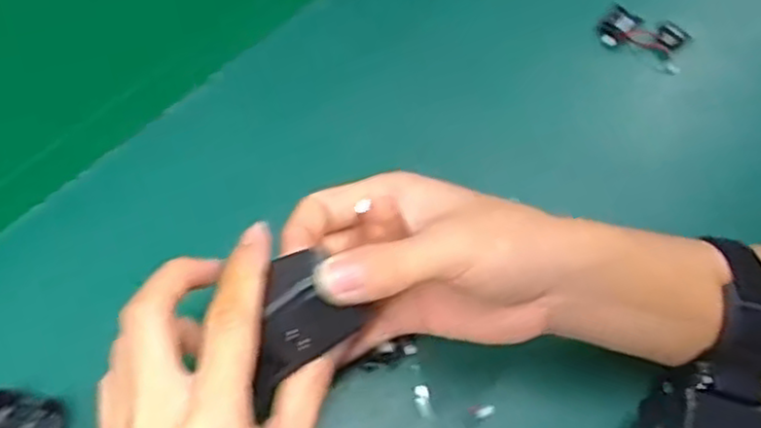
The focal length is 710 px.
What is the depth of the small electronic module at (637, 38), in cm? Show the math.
Edges: (599, 20), (680, 51)
Real size ≈ 6.5 cm
Size in pixels = √((680 - 599)² + (51 - 20)²) = 87 px
Depth = focal length × real size / size in pixels = 710 × 6.5 / 87 = 53.0 cm
